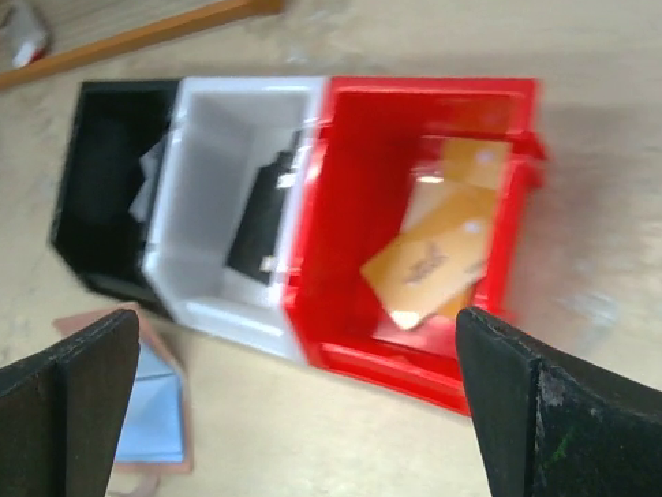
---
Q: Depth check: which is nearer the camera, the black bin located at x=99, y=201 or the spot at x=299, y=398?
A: the spot at x=299, y=398
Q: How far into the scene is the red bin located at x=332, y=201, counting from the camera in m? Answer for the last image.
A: 0.334 m
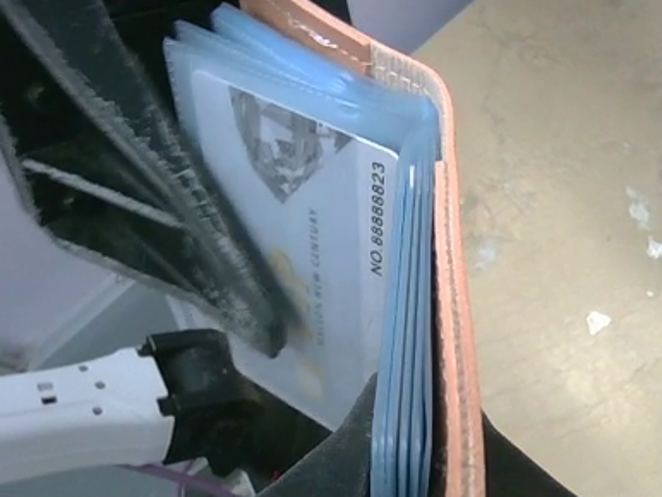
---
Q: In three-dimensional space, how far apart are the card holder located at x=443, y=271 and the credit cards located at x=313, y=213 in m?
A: 0.048 m
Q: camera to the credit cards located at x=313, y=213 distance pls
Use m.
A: 0.134 m
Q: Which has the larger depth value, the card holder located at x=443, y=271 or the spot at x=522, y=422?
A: the spot at x=522, y=422
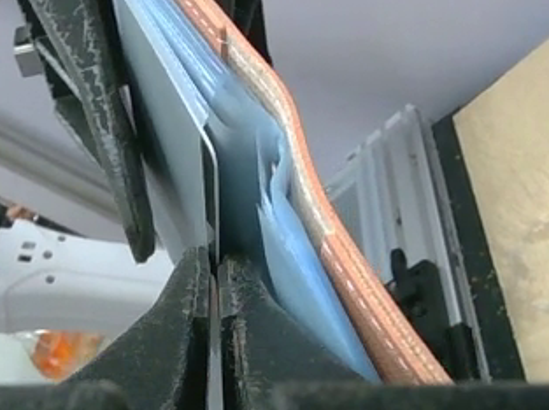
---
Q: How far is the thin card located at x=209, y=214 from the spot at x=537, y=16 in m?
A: 0.582 m
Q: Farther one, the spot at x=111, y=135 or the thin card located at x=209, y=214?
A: the spot at x=111, y=135
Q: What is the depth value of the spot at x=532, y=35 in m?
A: 0.644 m
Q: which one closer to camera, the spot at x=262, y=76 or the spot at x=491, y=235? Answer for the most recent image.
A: the spot at x=262, y=76
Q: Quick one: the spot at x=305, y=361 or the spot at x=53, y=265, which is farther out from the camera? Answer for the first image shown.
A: the spot at x=53, y=265
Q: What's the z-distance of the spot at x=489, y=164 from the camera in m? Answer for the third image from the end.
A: 0.349 m
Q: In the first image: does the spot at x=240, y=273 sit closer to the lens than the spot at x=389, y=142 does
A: no
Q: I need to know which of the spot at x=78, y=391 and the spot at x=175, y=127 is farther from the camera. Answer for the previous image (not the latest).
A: the spot at x=78, y=391
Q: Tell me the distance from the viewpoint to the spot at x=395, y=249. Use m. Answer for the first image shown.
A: 0.368 m
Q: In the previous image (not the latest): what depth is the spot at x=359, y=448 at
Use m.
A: 0.098 m
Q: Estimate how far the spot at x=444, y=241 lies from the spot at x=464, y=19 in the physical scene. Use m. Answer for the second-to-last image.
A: 0.619 m
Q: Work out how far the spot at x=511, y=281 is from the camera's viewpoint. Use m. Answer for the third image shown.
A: 0.525 m
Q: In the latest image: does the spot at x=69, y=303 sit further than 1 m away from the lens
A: no
